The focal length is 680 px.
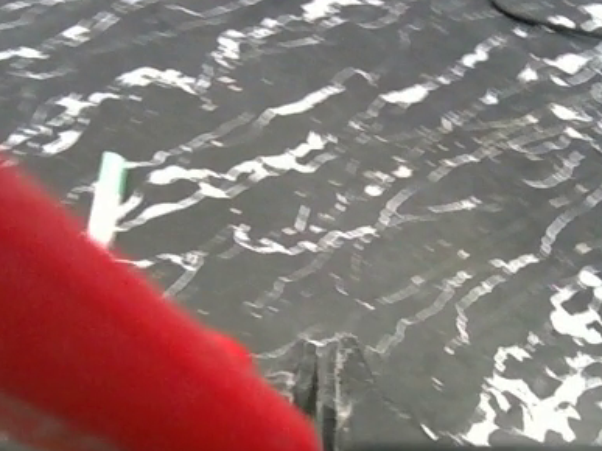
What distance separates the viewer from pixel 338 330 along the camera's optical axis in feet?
1.12

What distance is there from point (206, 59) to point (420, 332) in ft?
0.90

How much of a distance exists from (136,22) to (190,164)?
174 millimetres

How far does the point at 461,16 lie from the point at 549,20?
62 mm

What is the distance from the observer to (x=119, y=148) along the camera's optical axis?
457mm

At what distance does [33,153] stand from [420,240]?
0.883 feet

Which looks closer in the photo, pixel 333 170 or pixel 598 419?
pixel 598 419

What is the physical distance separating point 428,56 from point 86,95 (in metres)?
0.24

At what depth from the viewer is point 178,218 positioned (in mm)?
408

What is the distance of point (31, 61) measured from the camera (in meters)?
0.54

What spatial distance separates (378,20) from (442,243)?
210 millimetres

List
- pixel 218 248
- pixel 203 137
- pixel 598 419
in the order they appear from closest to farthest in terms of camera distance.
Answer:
pixel 598 419 → pixel 218 248 → pixel 203 137

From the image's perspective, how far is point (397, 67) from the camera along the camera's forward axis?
46.5 centimetres

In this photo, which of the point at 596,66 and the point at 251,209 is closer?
the point at 251,209

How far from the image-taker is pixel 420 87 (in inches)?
17.63

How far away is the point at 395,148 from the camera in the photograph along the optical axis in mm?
417

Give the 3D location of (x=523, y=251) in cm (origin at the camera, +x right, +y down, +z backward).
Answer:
(11.9, 1.4, -35.3)

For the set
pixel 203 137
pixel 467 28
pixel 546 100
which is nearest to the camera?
pixel 546 100

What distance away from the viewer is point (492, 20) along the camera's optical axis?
1.581ft

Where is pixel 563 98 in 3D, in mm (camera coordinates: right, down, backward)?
(167, -80, -421)

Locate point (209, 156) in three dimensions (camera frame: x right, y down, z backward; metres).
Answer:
(-0.057, -0.043, -0.438)

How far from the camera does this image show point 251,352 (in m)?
0.34
